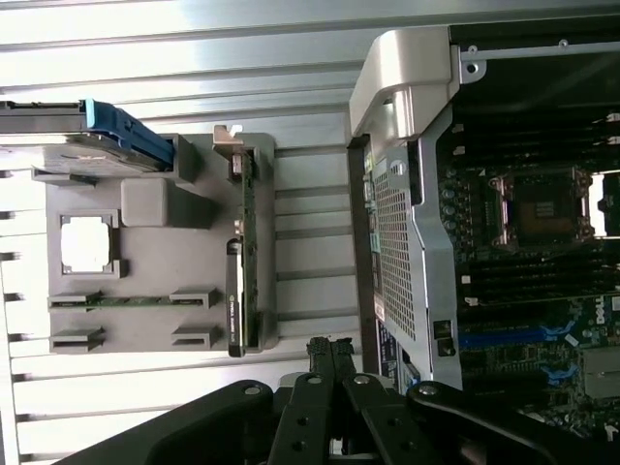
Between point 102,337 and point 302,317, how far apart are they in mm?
193

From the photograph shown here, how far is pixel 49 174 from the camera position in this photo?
12.61 inches

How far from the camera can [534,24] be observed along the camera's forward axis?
201 millimetres

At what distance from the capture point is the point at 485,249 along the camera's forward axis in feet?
1.163

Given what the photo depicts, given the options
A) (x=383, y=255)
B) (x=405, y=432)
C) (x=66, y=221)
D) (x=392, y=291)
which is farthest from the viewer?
(x=66, y=221)

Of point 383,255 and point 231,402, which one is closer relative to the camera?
point 231,402

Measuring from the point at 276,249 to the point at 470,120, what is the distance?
0.214 metres

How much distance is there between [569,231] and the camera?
0.354m

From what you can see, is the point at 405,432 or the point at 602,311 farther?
the point at 602,311

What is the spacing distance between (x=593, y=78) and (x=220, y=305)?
0.356 m

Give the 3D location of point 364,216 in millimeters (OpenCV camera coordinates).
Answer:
(52, -19, 353)

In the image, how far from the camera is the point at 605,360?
0.356 meters

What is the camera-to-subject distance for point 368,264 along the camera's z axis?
35.5cm

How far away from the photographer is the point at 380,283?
326 millimetres

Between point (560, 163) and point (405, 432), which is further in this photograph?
point (560, 163)

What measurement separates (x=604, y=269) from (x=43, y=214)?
0.539 meters

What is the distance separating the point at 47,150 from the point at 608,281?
0.468 m

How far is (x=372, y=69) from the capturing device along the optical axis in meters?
0.221

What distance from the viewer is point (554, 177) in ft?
1.160

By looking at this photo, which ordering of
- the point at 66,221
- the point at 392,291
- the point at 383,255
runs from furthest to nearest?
the point at 66,221
the point at 383,255
the point at 392,291

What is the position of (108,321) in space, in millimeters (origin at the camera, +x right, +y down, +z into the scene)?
(-192, 80, 363)

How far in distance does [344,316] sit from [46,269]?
0.966ft

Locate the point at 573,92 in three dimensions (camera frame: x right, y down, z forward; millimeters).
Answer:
(215, -118, 307)
